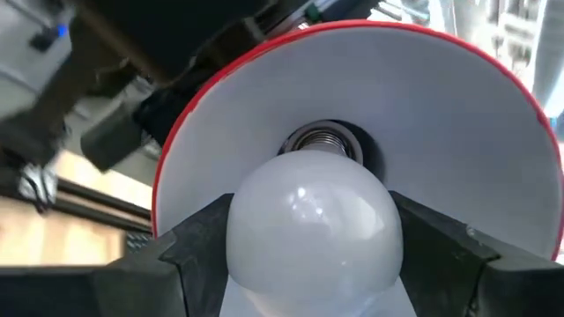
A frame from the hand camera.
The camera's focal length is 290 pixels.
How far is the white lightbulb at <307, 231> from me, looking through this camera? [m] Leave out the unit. 0.078
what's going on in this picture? a gripper with dark fingers is holding a white light bulb in front of the socket inside a red-rimmed, white-lined lamp shade.
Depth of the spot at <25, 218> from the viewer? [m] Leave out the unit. 0.506
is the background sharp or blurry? pretty blurry
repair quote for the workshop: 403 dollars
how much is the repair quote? 403 dollars
